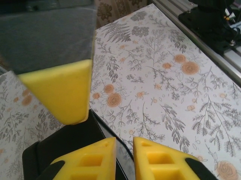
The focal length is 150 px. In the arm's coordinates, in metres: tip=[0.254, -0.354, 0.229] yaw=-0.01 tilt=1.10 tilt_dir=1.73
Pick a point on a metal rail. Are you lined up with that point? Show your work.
Metal rail: at (214, 58)
Going straight down, the gripper lands at: (163, 174)
Error right in the image ≈ 0.163 m
Error up in the image ≈ 0.240 m
Image right, in the arm's axes = (cos(yaw), sin(yaw)) = (cos(-0.01), sin(-0.01)) = (1.000, -0.010)
Image up, in the arm's axes = (-sin(yaw), cos(yaw)) = (0.010, 1.000)
Move = error right * image right + error up * image up = 0.163 * (1.000, -0.010) + 0.240 * (0.010, 1.000) = (0.165, 0.238) m
Target = tip + move = (0.254, -0.354) + (0.165, 0.238) = (0.419, -0.116) m
Distance to move = sqrt(0.165^2 + 0.238^2) = 0.290 m
Lined up (within 0.02 m)? 0.290 >= 0.02, so no
